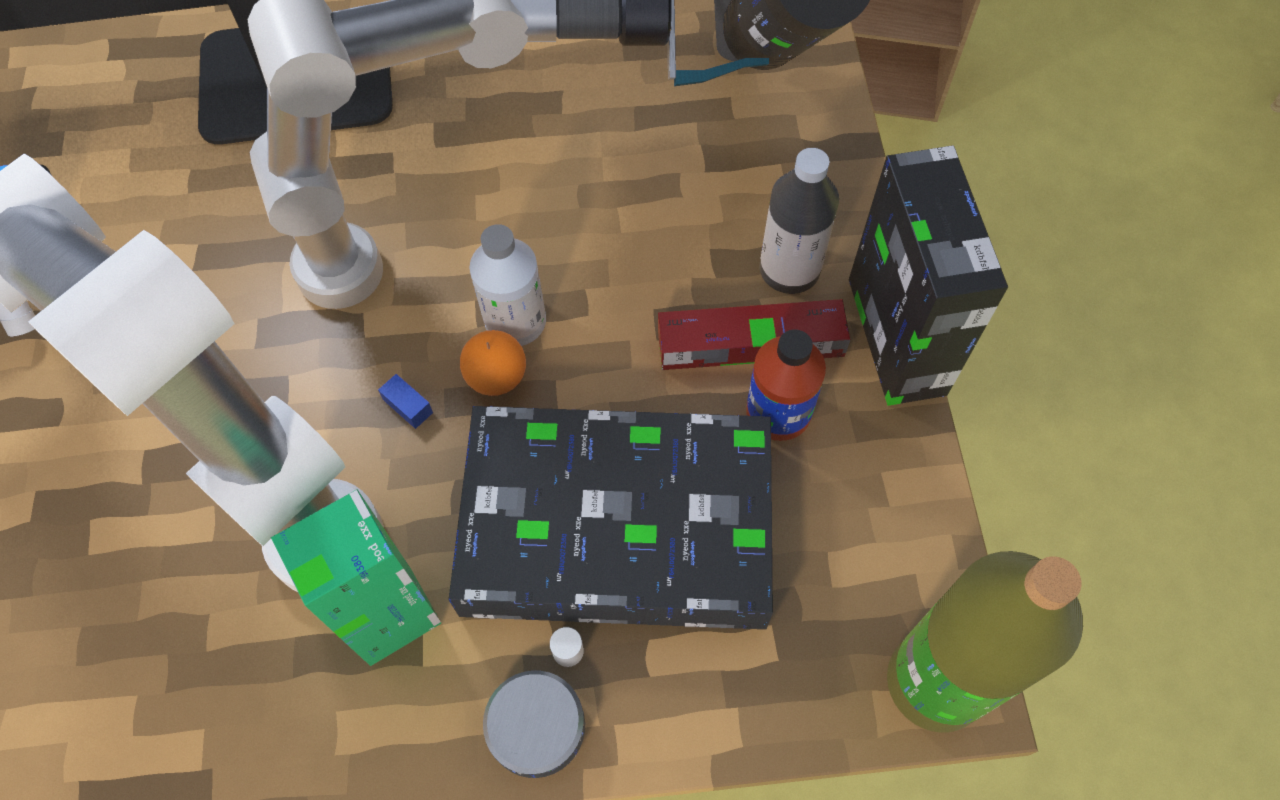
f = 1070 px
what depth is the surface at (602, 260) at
Roughly 114.4 cm
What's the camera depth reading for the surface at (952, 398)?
Roughly 211.3 cm
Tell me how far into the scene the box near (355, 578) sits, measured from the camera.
Roughly 78.7 cm
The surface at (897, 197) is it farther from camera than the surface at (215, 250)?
No
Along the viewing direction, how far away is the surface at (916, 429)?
Roughly 105.4 cm
